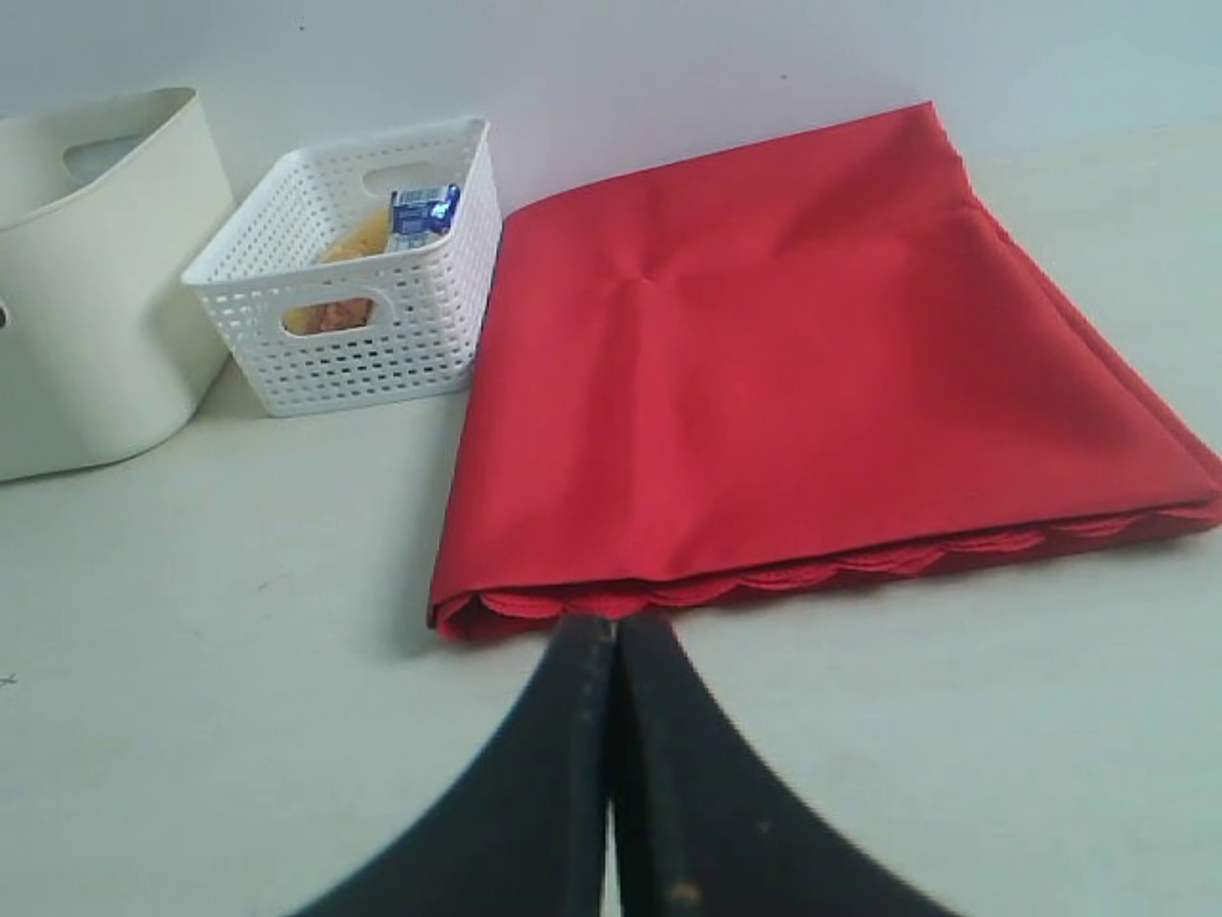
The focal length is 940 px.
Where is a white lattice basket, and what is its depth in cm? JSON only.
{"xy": [434, 339], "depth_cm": 50.5}
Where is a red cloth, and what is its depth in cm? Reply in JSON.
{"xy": [774, 367], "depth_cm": 46.9}
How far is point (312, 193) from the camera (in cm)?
65.8
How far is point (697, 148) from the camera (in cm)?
65.1
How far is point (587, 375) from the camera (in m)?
0.49
